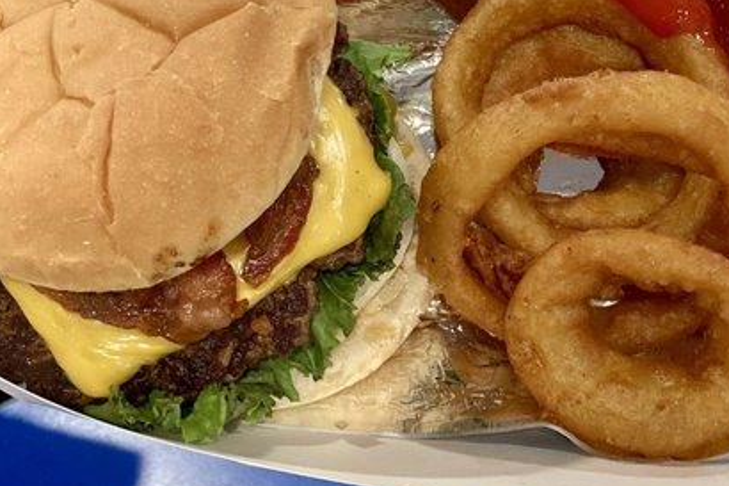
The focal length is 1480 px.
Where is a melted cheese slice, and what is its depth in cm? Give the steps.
Location: (319, 239)
Edge pixels: (59, 364), (376, 164)
Apparent size = sqrt((376 - 59)**2 + (364 - 164)**2) = 375 px
Physical size ~ 9.5 cm
Depth = focal length * physical size / apparent size = 1480 * 9.5 / 375 = 37.5 cm
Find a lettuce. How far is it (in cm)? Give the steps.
Location: (328, 299)
Edge pixels: (196, 442), (409, 50)
Apparent size = sqrt((409 - 196)**2 + (442 - 50)**2) = 446 px
Physical size ~ 12.0 cm
Depth = focal length * physical size / apparent size = 1480 * 12.0 / 446 = 39.8 cm
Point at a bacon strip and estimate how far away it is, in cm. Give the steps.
Location: (168, 303)
Edge pixels: (41, 291), (244, 301)
Apparent size = sqrt((244 - 41)**2 + (301 - 291)**2) = 203 px
Physical size ~ 5.0 cm
Depth = focal length * physical size / apparent size = 1480 * 5.0 / 203 = 36.5 cm
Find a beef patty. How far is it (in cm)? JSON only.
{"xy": [176, 367], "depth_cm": 38.4}
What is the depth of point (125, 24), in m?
0.346
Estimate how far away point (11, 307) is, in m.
0.384
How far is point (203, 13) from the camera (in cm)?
34.9
